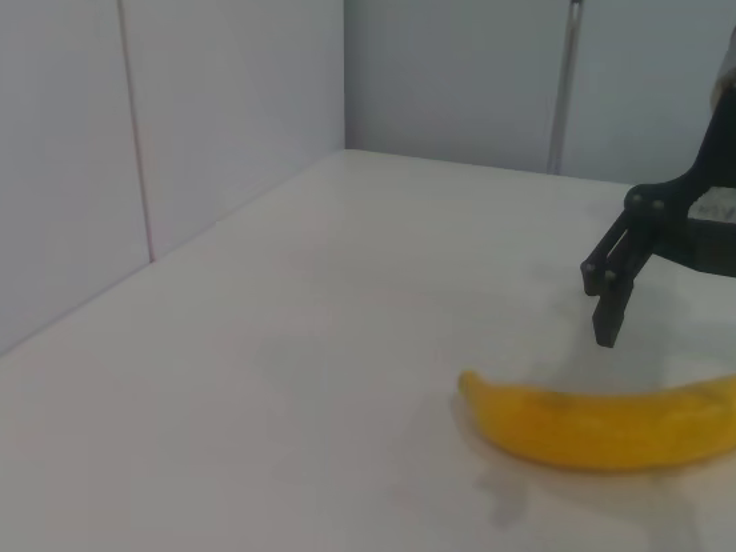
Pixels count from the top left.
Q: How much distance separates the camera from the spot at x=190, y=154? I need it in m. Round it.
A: 0.65 m.
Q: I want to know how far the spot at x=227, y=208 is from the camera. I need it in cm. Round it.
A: 72 cm.
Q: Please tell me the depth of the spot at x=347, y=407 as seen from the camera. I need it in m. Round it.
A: 0.46 m.
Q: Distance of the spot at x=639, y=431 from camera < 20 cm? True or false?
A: False.
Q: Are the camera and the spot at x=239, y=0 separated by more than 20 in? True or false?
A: True.
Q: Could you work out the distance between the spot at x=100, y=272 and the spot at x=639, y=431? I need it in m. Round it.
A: 0.37 m.
